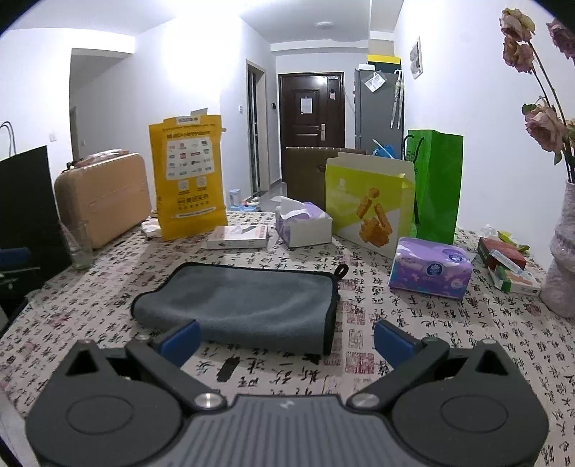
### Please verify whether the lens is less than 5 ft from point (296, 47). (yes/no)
no

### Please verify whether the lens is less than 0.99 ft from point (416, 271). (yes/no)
no

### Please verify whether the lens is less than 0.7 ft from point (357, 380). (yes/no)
no

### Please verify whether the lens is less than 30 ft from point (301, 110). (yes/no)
yes

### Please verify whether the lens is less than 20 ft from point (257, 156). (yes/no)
yes

